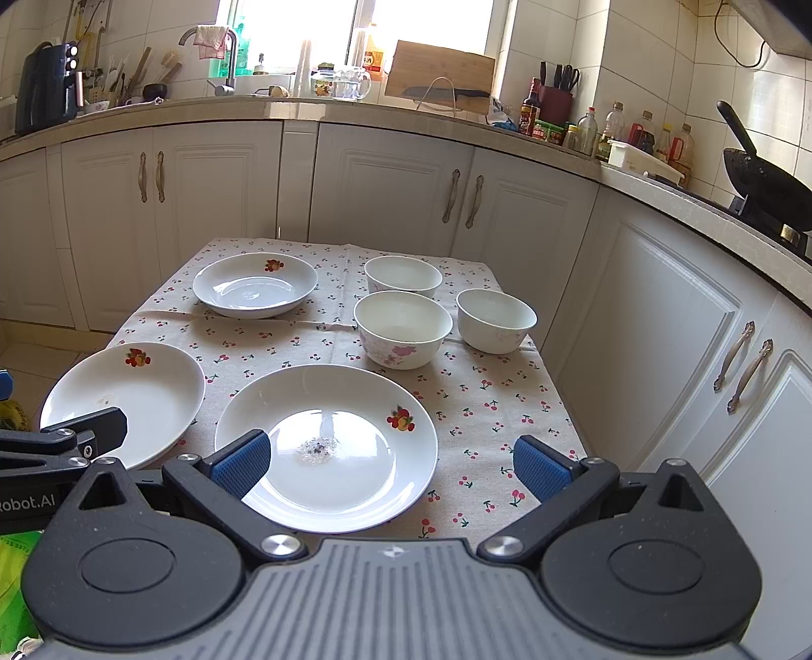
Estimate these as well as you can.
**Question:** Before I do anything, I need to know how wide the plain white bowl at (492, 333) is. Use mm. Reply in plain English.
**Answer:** The real-world width of the plain white bowl at (492, 333) is close to 89 mm.

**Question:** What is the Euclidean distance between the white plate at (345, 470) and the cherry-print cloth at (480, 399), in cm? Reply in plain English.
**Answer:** A string stretched from the white plate at (345, 470) to the cherry-print cloth at (480, 399) would measure 18 cm.

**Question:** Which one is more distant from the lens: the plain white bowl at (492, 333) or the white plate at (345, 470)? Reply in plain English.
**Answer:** As for the plain white bowl at (492, 333) and the white plate at (345, 470), the farther away is the plain white bowl.

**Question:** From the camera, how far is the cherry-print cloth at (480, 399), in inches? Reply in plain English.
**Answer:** The estimated depth of the cherry-print cloth at (480, 399) from the camera is 16 in.

